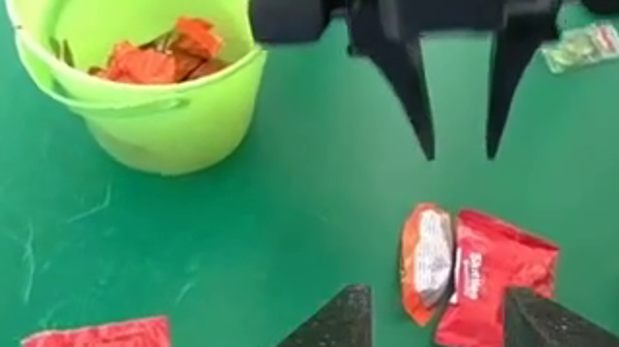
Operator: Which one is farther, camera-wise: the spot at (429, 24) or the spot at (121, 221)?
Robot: the spot at (121, 221)
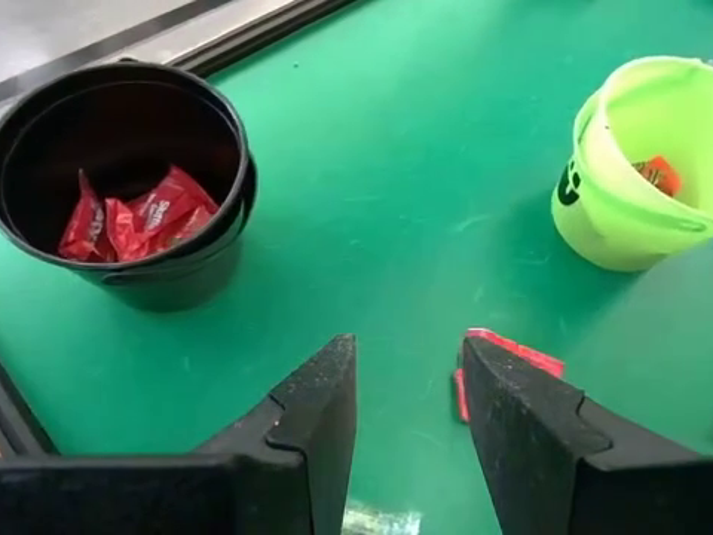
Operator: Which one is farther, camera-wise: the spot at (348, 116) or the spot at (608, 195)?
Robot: the spot at (348, 116)
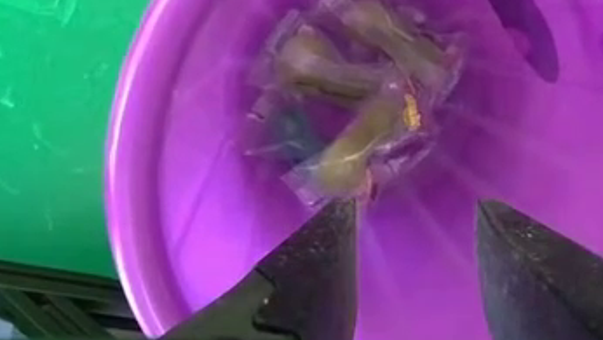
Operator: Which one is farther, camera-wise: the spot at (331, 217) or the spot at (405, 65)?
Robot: the spot at (405, 65)
